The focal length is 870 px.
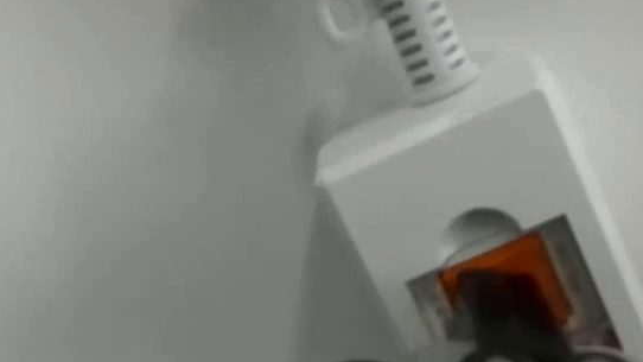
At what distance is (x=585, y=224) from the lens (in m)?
0.161

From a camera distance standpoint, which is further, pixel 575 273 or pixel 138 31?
pixel 138 31

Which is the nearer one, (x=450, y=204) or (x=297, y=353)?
(x=450, y=204)

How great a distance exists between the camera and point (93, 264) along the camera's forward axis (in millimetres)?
211

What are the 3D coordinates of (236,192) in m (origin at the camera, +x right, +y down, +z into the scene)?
(-0.020, 0.003, 0.204)

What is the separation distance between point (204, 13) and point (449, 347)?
0.092 m

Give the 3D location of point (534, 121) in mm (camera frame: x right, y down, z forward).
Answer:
(39, -11, 158)

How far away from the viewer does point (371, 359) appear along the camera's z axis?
0.212 metres

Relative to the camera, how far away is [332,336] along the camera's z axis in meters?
0.212

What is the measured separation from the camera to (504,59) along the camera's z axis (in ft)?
0.551

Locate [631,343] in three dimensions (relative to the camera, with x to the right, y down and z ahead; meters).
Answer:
(0.060, 0.032, 0.166)

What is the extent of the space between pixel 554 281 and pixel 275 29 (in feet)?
0.268

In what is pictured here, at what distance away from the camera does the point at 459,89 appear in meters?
0.167

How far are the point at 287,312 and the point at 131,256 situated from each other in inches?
1.58

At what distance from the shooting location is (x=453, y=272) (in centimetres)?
16.6

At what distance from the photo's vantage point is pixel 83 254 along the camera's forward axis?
21.1 cm

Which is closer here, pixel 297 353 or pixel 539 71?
pixel 539 71

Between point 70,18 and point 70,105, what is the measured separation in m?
0.019

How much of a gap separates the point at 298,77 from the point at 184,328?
6.8 centimetres

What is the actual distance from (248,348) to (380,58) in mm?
78

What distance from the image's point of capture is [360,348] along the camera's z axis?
0.696ft
